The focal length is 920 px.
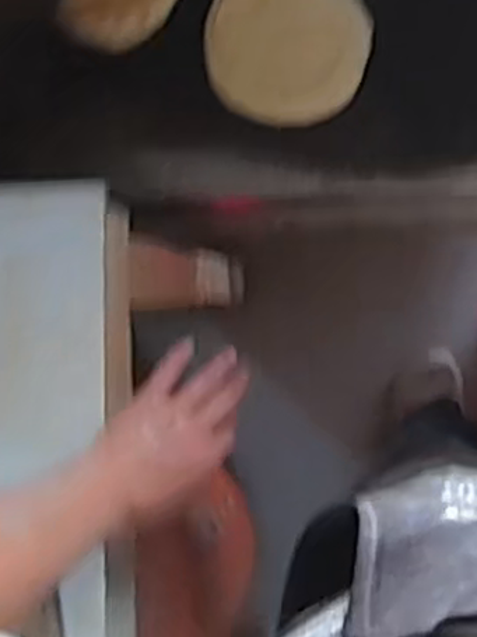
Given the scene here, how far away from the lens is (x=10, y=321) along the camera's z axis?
26.13 inches

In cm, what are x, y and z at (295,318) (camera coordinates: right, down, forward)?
(8.7, -0.2, 138.2)

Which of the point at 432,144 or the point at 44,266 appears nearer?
the point at 44,266

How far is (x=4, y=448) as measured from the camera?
660 millimetres

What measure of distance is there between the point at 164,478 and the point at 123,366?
123 millimetres

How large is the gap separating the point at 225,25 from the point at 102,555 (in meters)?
0.408

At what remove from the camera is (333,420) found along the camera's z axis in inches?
55.68

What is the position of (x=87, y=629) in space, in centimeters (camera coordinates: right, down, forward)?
(-9.9, 20.7, 66.2)

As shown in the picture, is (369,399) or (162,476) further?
(369,399)

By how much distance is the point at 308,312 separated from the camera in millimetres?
1368

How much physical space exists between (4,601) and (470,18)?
0.562 m

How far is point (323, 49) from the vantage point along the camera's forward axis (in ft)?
2.363

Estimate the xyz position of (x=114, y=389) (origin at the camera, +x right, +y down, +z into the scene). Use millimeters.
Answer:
(-88, 50, 692)

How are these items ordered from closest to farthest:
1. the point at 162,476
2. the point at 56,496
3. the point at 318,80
the point at 56,496 → the point at 162,476 → the point at 318,80

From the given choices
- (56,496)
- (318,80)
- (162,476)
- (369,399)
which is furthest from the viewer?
(369,399)

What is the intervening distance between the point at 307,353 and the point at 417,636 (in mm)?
1112

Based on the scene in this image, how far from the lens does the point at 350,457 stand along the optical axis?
1.420 metres

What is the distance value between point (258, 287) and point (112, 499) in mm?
825

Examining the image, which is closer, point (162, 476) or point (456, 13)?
point (162, 476)

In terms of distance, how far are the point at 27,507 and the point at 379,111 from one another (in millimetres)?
455

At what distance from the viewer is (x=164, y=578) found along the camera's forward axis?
93.2 centimetres

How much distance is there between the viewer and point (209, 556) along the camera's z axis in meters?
0.993

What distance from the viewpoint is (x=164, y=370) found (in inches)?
26.95
